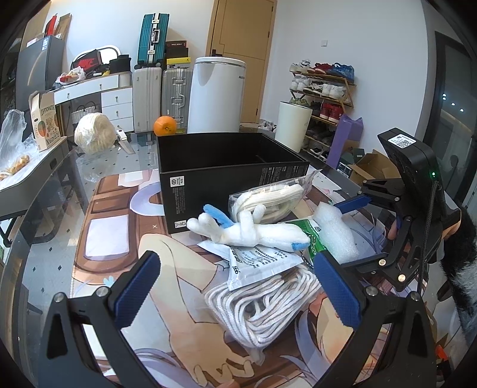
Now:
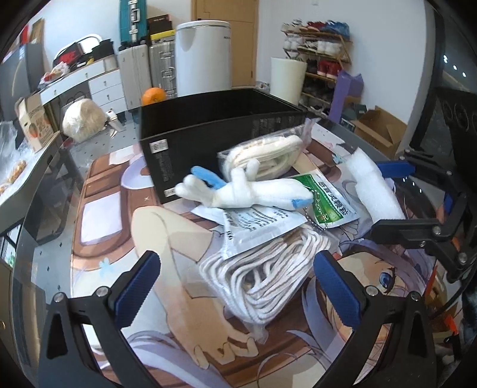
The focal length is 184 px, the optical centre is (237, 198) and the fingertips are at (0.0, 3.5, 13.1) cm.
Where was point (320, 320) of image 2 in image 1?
[310, 347]
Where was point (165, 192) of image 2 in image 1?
[175, 224]
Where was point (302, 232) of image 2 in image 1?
[298, 271]
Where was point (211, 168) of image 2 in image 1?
[221, 207]
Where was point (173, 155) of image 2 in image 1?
[187, 191]
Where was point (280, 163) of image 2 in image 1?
[282, 208]
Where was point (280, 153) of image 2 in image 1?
[284, 200]
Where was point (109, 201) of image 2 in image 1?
[117, 222]
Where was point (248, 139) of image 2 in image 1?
[257, 185]
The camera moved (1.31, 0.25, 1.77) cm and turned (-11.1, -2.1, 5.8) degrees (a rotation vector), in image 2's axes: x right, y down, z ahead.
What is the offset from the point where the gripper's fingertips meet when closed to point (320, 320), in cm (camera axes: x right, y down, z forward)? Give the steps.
In image 1: (310, 347)
Lens distortion: too large to triangulate
Depth by eye ≈ 10.2 cm
Right of the camera ≈ 6.0 cm
Down from the camera ≈ 8.9 cm
Offset = (right, down, depth) − fingertips = (6.0, 8.9, 10.2) − (0.0, 3.5, 13.1) = (6.0, 5.4, -2.9) cm
Between the fingers? no
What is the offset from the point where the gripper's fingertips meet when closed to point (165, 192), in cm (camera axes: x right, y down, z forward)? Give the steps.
In image 1: (175, 224)
Lens distortion: small
With the camera's turn undone = (175, 224) rotated by (11.1, 2.1, -5.8) degrees = (184, 194)
Shift in x = 184 − 165 = 19 px
Pixels from centre = 184 − 237 = -53 px
Depth = (focal length × move right − pixels from centre × move ahead) ÷ shift = (184 × 1.31 − (-53) × 1.77) ÷ 19 = (241.04 − (-93.81)) ÷ 19 = 334.85 ÷ 19 = 17.6 cm
Right of the camera ≈ -7.3 cm
Down from the camera ≈ -0.6 cm
Offset = (right, down, depth) − fingertips = (-7.3, -0.6, 17.6) − (0.0, 3.5, 13.1) = (-7.3, -4.1, 4.5) cm
Between the fingers? no
